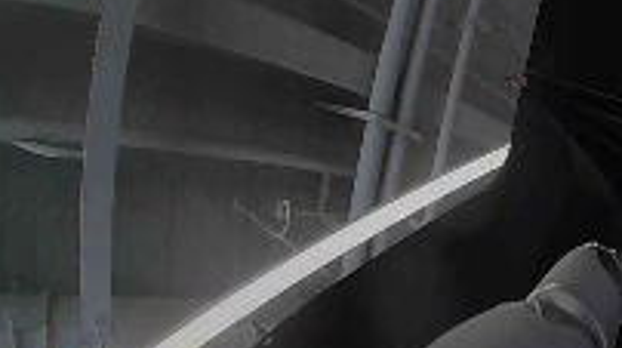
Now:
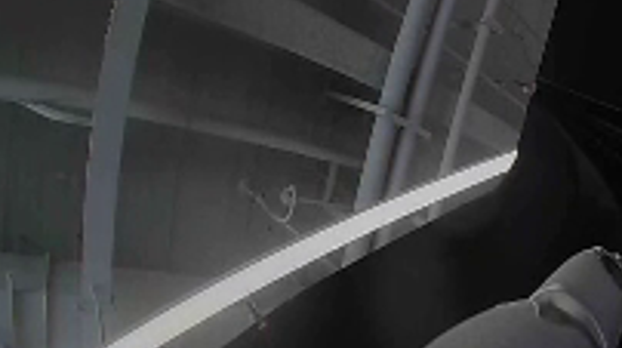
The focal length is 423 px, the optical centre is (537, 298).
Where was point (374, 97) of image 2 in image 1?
[363, 103]
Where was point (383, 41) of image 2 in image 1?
[369, 47]
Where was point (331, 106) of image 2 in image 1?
[320, 116]
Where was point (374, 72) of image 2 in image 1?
[361, 79]
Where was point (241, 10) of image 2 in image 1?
[226, 29]
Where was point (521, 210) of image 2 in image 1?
[518, 206]
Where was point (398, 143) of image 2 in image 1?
[389, 147]
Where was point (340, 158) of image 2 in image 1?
[332, 168]
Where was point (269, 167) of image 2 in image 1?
[262, 183]
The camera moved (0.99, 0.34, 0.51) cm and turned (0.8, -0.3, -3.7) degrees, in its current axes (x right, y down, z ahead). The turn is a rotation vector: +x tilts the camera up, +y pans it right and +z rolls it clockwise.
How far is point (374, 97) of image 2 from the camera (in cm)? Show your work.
In image 1: (363, 103)
Lens distortion: too large to triangulate
Depth by eye ≈ 265.3 cm
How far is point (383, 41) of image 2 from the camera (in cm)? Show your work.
In image 1: (369, 47)
Lens distortion: too large to triangulate
Depth by eye ≈ 255.0 cm
